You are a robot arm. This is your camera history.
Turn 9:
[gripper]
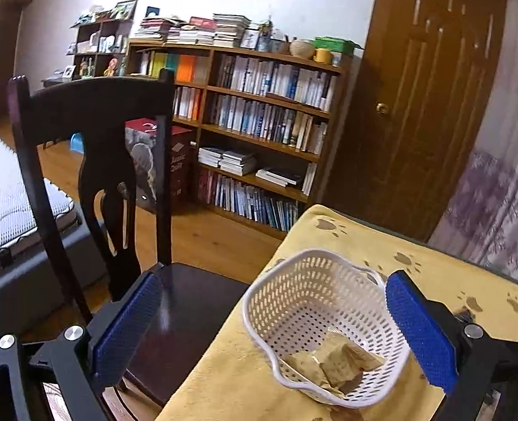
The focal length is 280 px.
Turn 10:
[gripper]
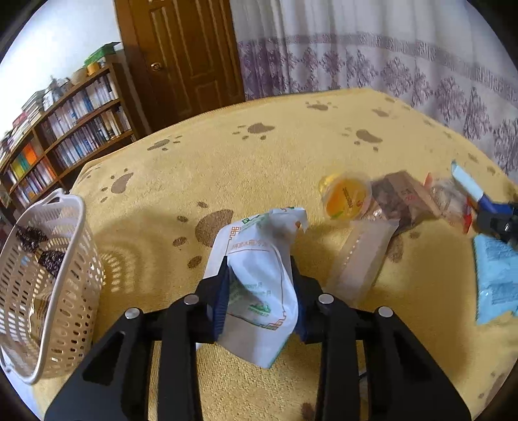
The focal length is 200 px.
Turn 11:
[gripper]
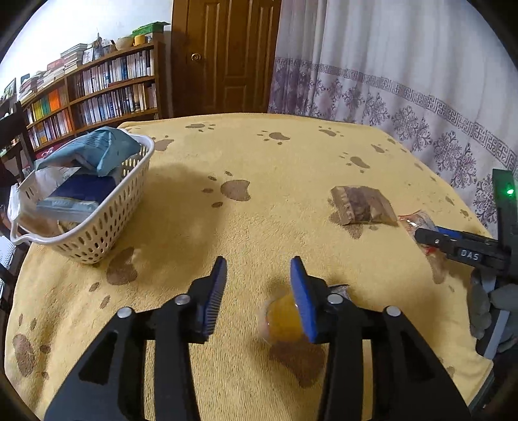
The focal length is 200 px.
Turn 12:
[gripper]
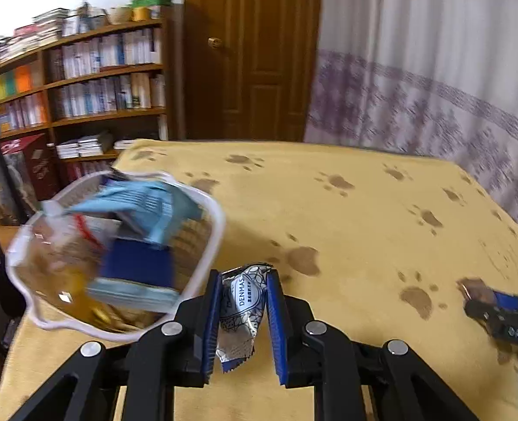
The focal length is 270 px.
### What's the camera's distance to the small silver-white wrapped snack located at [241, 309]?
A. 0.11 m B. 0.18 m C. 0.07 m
A

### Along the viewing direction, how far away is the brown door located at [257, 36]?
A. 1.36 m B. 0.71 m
A

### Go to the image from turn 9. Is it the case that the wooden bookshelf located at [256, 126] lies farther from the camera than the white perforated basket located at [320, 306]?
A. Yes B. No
A

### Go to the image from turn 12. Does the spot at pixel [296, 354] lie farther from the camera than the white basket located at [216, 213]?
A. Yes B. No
B

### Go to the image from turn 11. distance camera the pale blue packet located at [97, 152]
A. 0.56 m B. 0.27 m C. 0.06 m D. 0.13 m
D

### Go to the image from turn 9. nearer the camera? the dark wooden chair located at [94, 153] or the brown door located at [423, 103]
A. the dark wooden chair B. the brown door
A

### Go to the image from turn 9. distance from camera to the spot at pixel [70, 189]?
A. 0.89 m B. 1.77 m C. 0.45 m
B

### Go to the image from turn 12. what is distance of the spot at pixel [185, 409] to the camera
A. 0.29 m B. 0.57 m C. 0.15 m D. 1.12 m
C

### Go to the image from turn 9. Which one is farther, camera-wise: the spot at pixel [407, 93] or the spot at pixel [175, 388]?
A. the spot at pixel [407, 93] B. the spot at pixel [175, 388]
A

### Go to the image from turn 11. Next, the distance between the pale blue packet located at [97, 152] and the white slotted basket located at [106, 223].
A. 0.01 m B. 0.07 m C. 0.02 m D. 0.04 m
B

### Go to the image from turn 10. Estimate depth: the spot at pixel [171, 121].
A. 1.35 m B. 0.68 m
A

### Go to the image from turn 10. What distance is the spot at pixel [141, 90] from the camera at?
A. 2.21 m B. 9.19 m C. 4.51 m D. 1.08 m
D

